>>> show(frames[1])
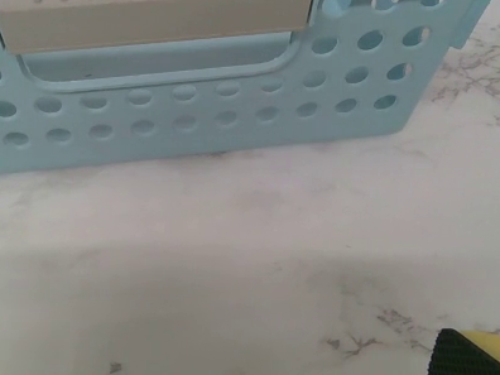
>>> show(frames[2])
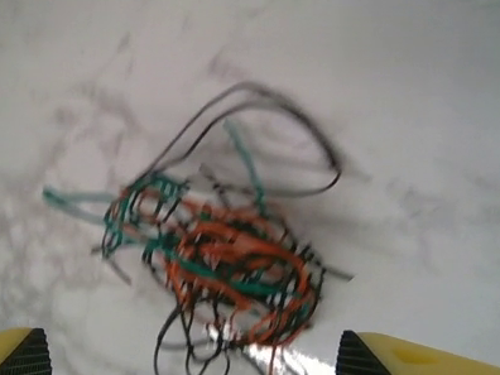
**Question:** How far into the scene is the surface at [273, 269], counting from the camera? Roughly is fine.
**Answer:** I'd say 10 in.

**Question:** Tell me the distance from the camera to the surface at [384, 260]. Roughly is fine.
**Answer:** That's 10 in.

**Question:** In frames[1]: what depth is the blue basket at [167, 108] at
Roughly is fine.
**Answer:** The camera is 6 in from the blue basket at [167, 108].

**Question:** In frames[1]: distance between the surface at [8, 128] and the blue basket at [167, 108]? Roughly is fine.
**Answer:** 2 in

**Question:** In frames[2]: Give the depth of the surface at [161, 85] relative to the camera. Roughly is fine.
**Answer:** Estimated at 13 in.

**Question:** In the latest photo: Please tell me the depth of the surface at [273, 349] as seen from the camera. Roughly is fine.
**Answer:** I'd say 11 in.

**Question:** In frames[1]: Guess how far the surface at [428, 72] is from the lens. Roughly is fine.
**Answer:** About 7 in from the camera.

